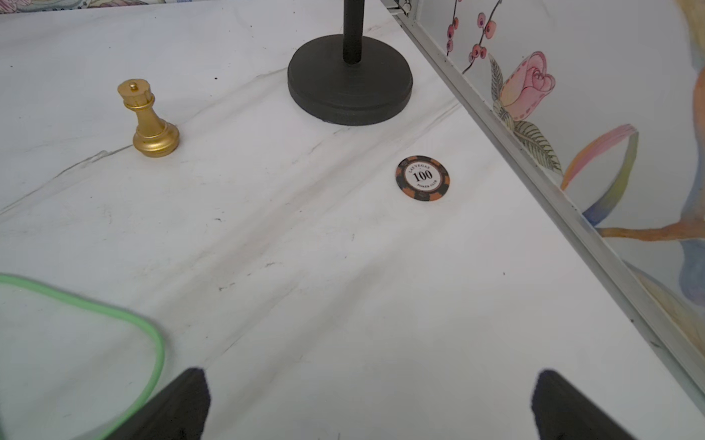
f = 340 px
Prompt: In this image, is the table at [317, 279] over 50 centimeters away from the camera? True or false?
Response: false

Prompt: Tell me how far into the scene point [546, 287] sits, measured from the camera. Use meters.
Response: 0.206

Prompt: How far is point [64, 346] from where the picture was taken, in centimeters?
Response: 17.5

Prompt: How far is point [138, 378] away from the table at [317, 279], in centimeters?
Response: 9.5

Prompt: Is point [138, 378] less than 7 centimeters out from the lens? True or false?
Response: false

